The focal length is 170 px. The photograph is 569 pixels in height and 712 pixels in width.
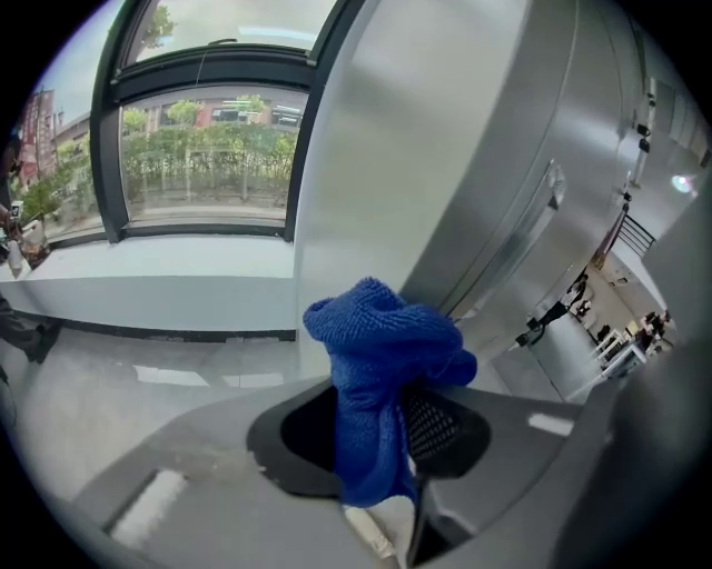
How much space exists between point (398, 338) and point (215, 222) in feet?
2.957

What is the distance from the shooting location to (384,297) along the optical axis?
7.1 cm

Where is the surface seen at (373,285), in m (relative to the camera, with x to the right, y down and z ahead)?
(0.006, -0.001, 0.071)

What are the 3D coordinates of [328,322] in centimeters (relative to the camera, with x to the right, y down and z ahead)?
(-1.3, 1.5, 6.9)

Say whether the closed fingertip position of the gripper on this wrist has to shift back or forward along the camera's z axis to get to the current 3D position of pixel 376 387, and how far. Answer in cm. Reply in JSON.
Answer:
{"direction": "back", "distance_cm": 3.9}

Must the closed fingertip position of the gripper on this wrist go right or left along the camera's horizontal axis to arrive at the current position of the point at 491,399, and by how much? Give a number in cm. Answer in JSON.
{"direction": "right", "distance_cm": 4.1}

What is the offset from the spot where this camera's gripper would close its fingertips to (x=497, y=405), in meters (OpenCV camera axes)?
(0.040, -0.012, -0.068)

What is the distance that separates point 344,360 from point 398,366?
2.5 centimetres

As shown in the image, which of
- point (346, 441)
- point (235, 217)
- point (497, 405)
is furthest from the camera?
point (235, 217)

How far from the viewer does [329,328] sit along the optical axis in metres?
0.068

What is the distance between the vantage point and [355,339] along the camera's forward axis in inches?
2.55

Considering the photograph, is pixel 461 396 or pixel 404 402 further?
pixel 404 402

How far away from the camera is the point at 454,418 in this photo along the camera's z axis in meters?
0.049

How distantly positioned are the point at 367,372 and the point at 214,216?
0.913m

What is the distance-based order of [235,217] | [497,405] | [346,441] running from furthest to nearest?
[235,217]
[346,441]
[497,405]

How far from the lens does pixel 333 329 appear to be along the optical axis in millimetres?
68

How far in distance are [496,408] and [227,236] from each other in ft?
2.981

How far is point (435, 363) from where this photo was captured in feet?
0.251

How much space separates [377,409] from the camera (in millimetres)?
71

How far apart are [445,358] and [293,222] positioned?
2.482 ft

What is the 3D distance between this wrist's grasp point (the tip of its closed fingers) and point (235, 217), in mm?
858

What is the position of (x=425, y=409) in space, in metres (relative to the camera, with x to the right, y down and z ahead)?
(0.030, 0.056, 0.064)

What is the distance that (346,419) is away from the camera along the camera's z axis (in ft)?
0.236

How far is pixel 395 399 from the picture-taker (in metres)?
0.074

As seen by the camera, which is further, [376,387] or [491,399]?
[376,387]
